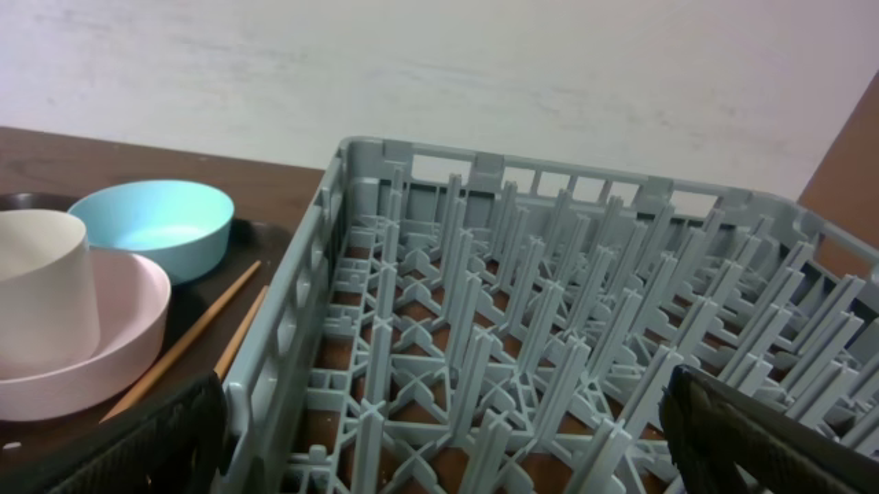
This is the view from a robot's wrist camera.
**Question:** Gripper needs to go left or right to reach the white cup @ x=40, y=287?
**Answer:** left

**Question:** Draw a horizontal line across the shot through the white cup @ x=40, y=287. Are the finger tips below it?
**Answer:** yes

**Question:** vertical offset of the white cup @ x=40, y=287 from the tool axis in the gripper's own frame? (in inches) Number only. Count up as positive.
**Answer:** -1.6

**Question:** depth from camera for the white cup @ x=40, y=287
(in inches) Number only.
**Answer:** 8.8

